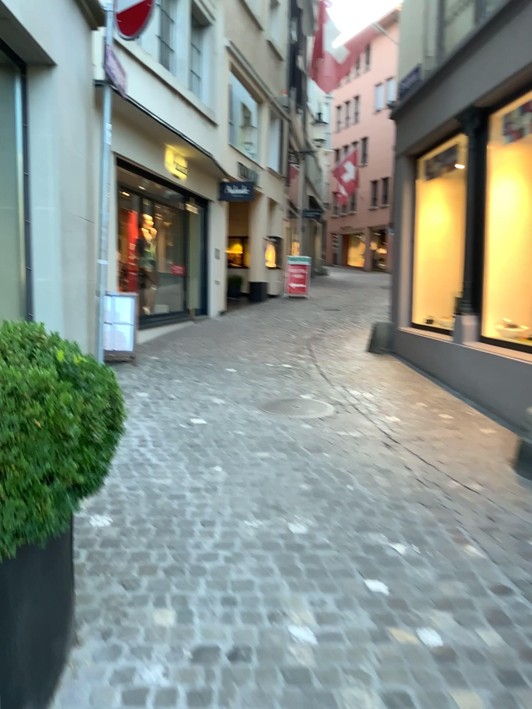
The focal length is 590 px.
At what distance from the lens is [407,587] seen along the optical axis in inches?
97.6

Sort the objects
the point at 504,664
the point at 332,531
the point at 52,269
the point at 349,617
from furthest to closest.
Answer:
the point at 52,269
the point at 332,531
the point at 349,617
the point at 504,664

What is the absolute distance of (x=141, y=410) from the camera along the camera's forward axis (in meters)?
4.99

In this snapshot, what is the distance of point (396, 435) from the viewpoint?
4.66 metres

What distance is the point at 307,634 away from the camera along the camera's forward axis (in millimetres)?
2127

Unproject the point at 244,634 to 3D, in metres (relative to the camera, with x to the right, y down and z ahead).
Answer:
(-0.08, 1.03, 2.11)

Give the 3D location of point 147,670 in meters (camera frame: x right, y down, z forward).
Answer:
(-0.38, 1.05, 1.91)

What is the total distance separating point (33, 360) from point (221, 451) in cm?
266

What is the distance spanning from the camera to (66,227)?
12.9 feet

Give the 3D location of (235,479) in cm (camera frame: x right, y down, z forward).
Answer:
(-18, 81, 360)

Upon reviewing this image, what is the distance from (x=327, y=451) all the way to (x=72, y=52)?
3156 mm

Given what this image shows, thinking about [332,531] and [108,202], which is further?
[108,202]

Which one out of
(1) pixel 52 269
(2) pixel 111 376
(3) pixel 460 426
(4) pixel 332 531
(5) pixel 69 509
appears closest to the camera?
(5) pixel 69 509

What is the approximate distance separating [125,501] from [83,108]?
257 centimetres

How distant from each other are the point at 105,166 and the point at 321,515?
9.43 feet

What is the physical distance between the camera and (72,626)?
1911 mm

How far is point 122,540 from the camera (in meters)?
2.79

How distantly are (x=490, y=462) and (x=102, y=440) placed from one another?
3.24 metres

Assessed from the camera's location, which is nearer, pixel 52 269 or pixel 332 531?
pixel 332 531

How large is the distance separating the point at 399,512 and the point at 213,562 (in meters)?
1.14

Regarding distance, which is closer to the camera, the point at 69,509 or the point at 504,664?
the point at 69,509

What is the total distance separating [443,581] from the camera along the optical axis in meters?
2.54

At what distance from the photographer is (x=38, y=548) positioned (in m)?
1.60
